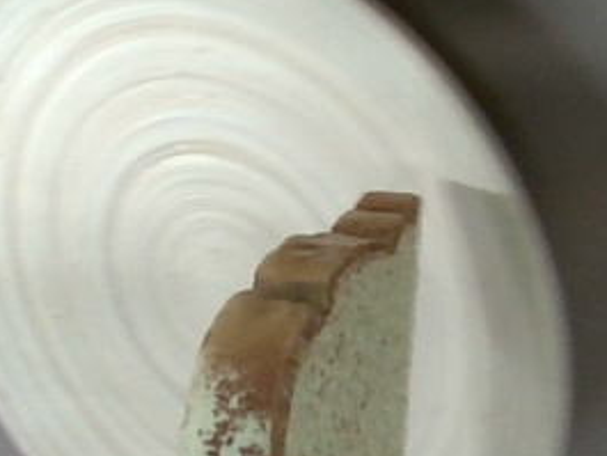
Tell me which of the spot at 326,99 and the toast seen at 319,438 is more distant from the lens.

The spot at 326,99 is more distant.

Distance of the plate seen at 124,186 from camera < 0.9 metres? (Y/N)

Y.

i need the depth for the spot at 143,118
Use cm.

Roughly 35.1 centimetres from the viewpoint.

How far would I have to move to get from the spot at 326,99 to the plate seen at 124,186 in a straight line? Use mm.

approx 114 millimetres

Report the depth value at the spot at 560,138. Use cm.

It's about 29.0 centimetres away.

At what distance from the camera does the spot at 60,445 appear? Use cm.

Somewhere near 43.6 centimetres.

